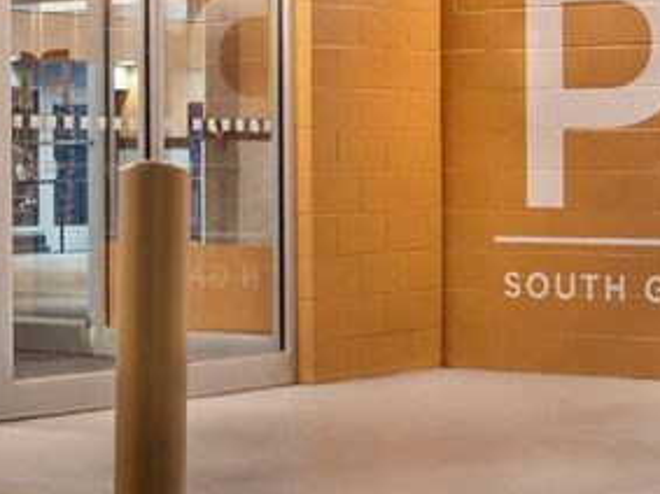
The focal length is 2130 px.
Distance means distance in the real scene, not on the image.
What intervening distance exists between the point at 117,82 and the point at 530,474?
4193 mm

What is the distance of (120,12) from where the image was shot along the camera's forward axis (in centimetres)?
1248

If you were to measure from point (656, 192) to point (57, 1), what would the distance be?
12.8ft

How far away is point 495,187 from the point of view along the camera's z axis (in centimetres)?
1396

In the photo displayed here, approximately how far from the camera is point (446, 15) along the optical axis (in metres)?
14.2

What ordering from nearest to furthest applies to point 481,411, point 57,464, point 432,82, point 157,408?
point 157,408
point 57,464
point 481,411
point 432,82

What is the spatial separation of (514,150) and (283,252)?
5.70ft

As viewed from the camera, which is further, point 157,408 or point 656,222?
point 656,222

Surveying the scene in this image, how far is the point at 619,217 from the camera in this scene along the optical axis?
527 inches

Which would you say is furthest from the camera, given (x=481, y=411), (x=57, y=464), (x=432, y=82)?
(x=432, y=82)

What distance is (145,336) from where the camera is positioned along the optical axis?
20.6 feet

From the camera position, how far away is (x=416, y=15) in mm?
13987

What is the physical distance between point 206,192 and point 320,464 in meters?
3.58

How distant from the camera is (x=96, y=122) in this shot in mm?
12457

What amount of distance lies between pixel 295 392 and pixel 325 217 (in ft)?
3.80

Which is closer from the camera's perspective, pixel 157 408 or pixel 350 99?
pixel 157 408

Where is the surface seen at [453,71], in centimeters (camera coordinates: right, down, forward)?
(82, -117, 1414)

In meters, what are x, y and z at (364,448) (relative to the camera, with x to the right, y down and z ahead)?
(0.17, 0.98, 10.36)

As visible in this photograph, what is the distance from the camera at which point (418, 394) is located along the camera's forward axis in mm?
12722

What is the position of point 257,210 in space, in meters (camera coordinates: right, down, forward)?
(-0.45, -0.22, 13.25)

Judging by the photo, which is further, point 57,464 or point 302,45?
point 302,45

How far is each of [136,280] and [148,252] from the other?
92 mm

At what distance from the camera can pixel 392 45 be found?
1379cm
